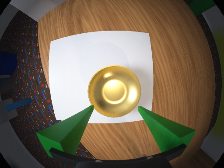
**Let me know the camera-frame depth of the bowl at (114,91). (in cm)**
25.1 cm

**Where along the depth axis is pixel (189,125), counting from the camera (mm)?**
293 mm

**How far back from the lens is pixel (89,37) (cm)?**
23.5 cm

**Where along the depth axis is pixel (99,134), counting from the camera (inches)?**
10.8 in

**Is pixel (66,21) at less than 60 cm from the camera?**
yes

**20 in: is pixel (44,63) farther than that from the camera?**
no

